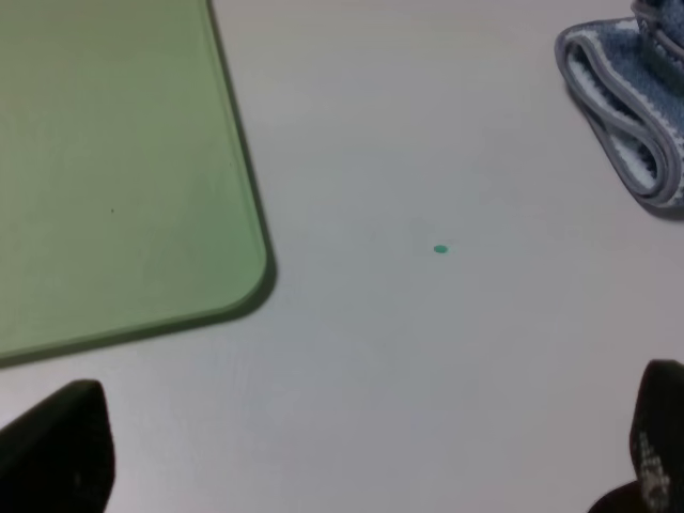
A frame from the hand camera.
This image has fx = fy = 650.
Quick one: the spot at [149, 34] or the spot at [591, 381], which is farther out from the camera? The spot at [149, 34]
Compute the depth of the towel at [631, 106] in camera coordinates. 0.422 m
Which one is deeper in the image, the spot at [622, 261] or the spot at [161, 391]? The spot at [622, 261]
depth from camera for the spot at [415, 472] 0.334 m
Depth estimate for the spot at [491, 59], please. 0.493 m
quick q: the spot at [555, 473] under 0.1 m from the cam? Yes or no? No
